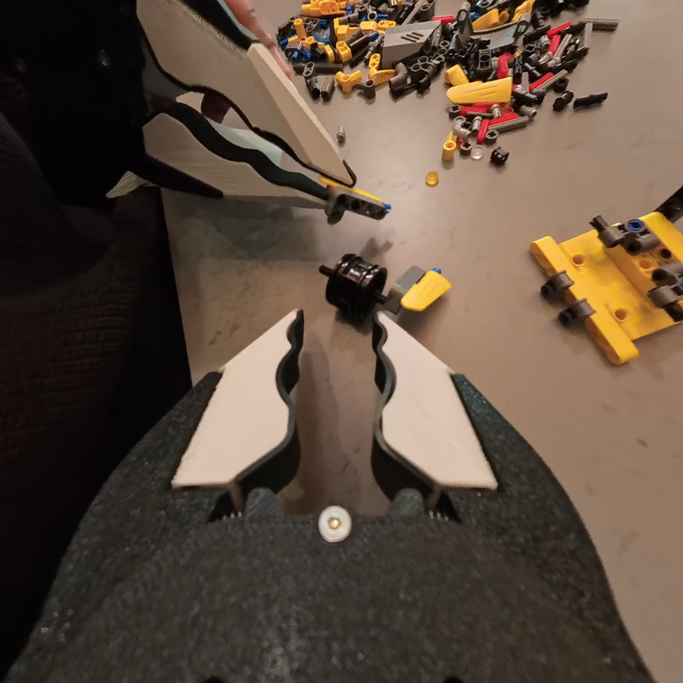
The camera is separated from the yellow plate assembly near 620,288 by 136mm.
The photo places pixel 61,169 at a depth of 155mm.
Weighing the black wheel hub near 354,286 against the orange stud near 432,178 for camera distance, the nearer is the black wheel hub.
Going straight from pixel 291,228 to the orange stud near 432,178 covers 96mm.
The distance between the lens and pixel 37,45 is 117mm.
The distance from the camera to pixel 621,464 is 123mm.
